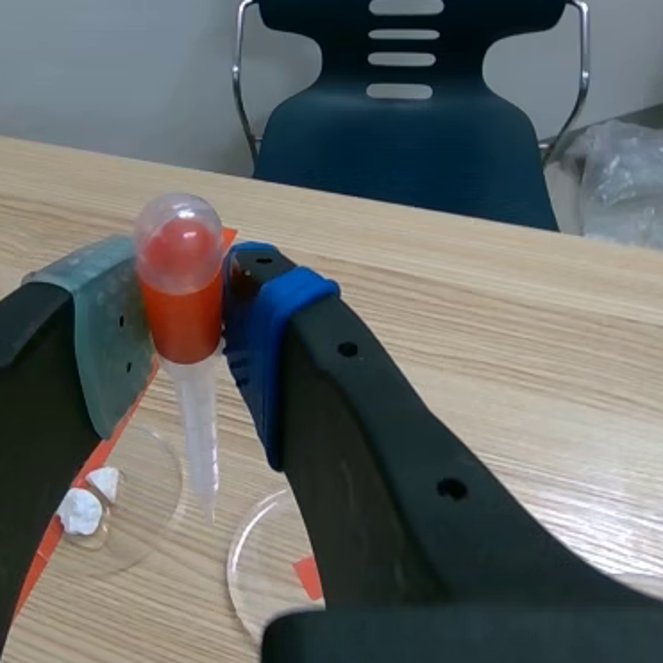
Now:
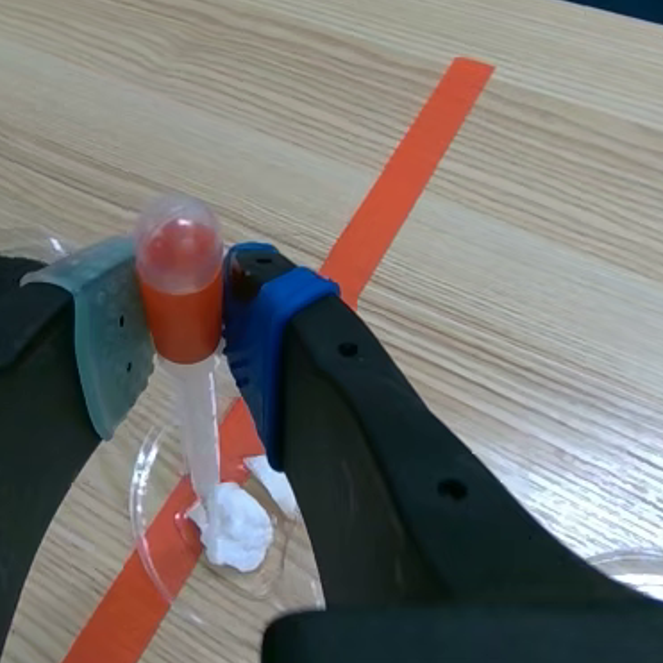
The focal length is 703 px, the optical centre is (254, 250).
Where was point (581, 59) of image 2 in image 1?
[289, 220]
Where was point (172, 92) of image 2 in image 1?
[34, 268]
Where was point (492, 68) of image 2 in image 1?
[236, 231]
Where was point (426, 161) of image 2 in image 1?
hidden
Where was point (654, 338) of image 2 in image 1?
hidden
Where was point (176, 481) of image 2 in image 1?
hidden
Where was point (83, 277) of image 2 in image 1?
on the gripper
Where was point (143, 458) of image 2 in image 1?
hidden
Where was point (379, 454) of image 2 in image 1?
on the gripper
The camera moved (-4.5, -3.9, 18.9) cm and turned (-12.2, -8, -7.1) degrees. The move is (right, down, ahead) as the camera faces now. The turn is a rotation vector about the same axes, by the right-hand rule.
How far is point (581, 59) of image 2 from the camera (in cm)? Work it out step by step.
Match in image 1: (289, 220)
Lens distortion: small
Without the rotation = (289, 220) rotated by (12.2, 8, 7.1) degrees = (405, 76)
Parallax in x = 405 - 581 = -176 px
Pixels from centre = 405 - 254 = 151 px
Depth = (focal length × move right - pixels from centre × move ahead) / parallax = (703 × (-4.5) - 151 × 18.9) / (-176) = (-3163.5 - 2853.9) / (-176) = -6017.4 / (-176) = 34.2 cm
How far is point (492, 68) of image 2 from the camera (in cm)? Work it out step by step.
Match in image 1: (236, 231)
Lens distortion: small
Without the rotation = (236, 231) rotated by (12.2, 8, 7.1) degrees = (348, 82)
Parallax in x = 348 - 492 = -144 px
Pixels from centre = 348 - 254 = 94 px
Depth = (focal length × move right - pixels from centre × move ahead) / parallax = (703 × (-4.5) - 94 × 18.9) / (-144) = (-3163.5 - 1776.6) / (-144) = -4940.1 / (-144) = 34.3 cm
